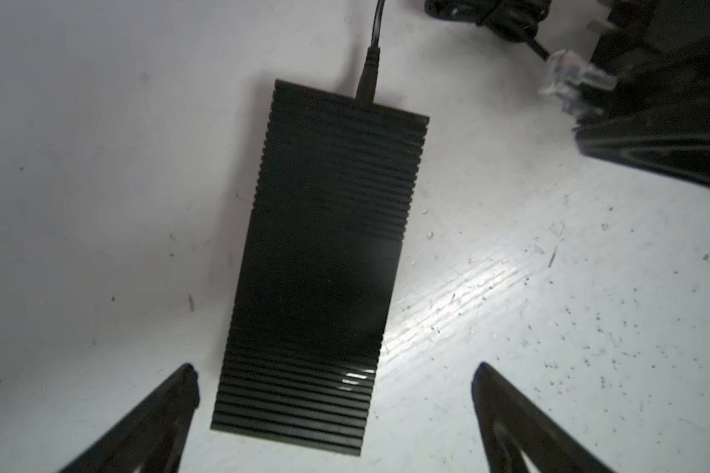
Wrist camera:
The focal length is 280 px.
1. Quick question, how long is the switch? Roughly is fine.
6 inches
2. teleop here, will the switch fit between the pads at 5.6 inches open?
yes
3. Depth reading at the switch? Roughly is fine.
5 inches
